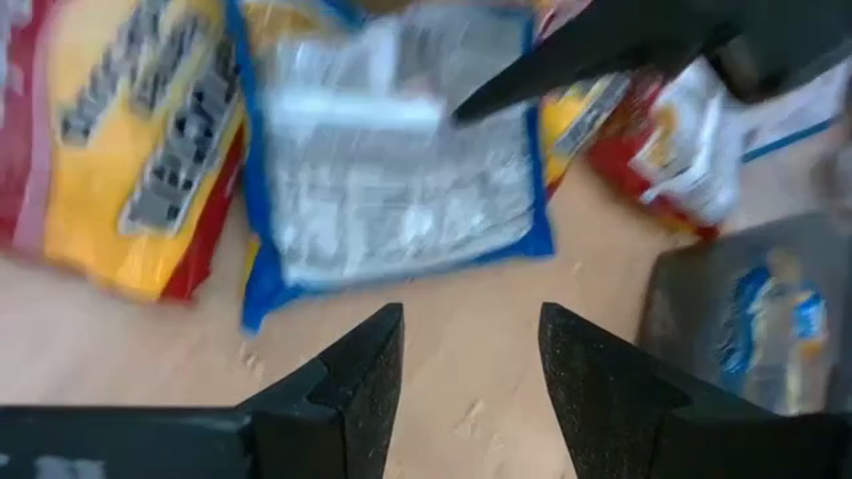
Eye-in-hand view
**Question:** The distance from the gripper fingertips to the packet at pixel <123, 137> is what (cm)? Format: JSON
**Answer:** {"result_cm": 10.5}

